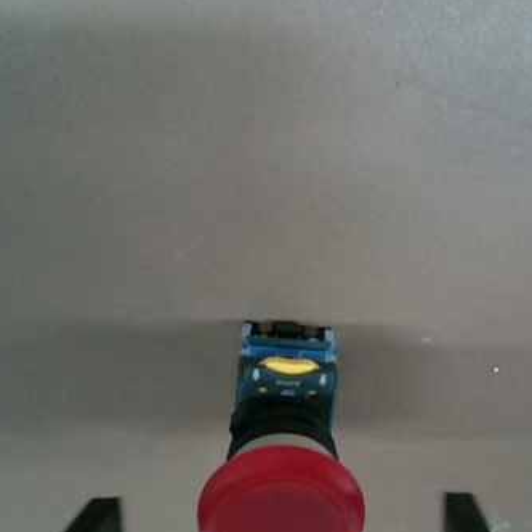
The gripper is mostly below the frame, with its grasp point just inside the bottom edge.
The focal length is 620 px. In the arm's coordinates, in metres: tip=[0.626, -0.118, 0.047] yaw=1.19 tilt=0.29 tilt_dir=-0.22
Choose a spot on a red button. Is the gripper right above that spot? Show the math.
Red button: pixel (281, 510)
Where the gripper would land: (284, 515)
Error right in the picture ≈ 0.000 m
Error up in the picture ≈ 0.022 m
Picture right, in the arm's axes = (cos(yaw), sin(yaw)) = (cos(1.19), sin(1.19)) = (0.372, 0.928)
Picture up, in the arm's axes = (-sin(yaw), cos(yaw)) = (-0.928, 0.372)
Move = error right × picture right + error up × picture up = 0.000 × (0.372, 0.928) + 0.022 × (-0.928, 0.372) = (-0.020, 0.008) m
New position = tip + move = (0.626, -0.118) + (-0.020, 0.008) = (0.606, -0.110) m
Distance to move = √((-0.020)² + 0.008²) = 0.022 m
Lined up (within 0.02 m)? 0.022 ≥ 0.02, so no
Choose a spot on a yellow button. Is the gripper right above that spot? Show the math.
Yellow button: pixel (289, 366)
Where the gripper would land: (284, 515)
Error right in the picture ≈ 0.003 m
Error up in the picture ≈ 0.035 m
Picture right, in the arm's axes = (cos(yaw), sin(yaw)) = (cos(1.19), sin(1.19)) = (0.372, 0.928)
Picture up, in the arm's axes = (-sin(yaw), cos(yaw)) = (-0.928, 0.372)
Move = error right × picture right + error up × picture up = 0.003 × (0.372, 0.928) + 0.035 × (-0.928, 0.372) = (-0.031, 0.016) m
New position = tip + move = (0.626, -0.118) + (-0.031, 0.016) = (0.595, -0.102) m
Distance to move = √((-0.031)² + 0.016²) = 0.035 m
Lined up (within 0.02 m)? 0.035 ≥ 0.02, so no
